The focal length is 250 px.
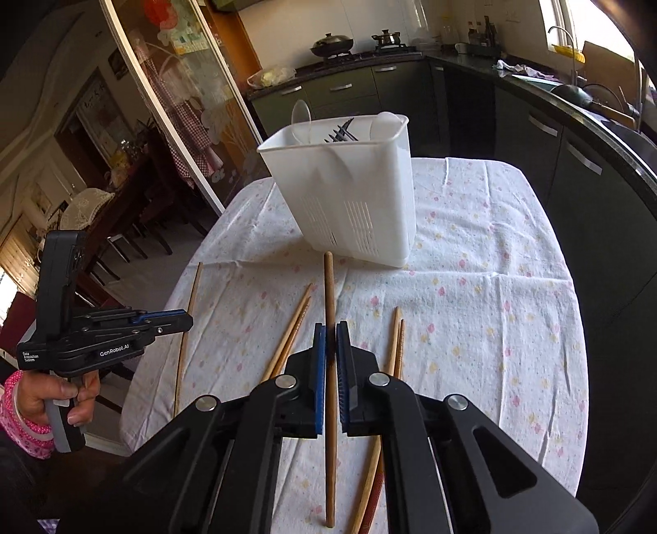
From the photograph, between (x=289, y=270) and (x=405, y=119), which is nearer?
(x=405, y=119)

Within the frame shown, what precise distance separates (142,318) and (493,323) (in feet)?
1.104

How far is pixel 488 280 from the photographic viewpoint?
231 millimetres

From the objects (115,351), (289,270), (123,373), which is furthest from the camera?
(123,373)

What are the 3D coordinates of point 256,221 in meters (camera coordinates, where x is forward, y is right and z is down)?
(0.430, -0.124, -0.088)

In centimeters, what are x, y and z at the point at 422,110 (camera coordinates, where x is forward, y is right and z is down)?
(142.5, 67.9, -113.2)

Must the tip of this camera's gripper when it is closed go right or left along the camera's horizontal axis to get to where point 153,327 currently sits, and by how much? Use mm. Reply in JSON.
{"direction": "left", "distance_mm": 152}

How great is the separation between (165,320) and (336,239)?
204 mm

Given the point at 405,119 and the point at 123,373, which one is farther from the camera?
the point at 123,373

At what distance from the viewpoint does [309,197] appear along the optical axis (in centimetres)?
25.1

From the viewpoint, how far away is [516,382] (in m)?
0.162

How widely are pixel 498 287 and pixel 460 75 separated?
1194 mm

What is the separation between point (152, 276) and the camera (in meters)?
1.810

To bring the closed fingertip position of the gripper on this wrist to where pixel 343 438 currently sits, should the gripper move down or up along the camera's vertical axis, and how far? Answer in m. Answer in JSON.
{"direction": "down", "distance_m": 0.110}

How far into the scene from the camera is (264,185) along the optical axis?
0.517 m

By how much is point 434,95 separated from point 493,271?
171.1 centimetres

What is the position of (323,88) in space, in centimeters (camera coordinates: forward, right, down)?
(137.3, -1.6, -122.6)

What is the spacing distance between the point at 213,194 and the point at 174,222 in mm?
1587

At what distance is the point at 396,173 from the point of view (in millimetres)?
184

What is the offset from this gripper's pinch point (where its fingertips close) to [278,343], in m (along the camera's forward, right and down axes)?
(0.139, -0.054, 0.043)

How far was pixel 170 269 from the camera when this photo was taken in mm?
1765

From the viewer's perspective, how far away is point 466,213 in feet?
0.977

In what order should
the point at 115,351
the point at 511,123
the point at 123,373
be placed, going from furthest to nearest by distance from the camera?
1. the point at 123,373
2. the point at 511,123
3. the point at 115,351

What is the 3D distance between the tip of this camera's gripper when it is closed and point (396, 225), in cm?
14.2

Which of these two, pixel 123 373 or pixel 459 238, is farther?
pixel 123 373

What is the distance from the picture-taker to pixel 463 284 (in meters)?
0.239

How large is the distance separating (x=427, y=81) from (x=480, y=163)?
56.62 inches
